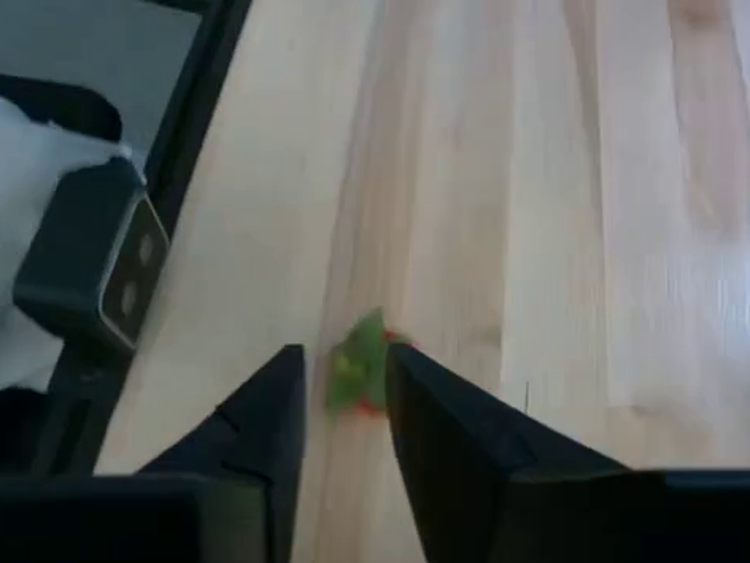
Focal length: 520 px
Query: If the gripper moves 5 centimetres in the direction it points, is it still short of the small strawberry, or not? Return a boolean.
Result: True
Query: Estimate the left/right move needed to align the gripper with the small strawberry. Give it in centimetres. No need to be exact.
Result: Estimate: 1 centimetre right.
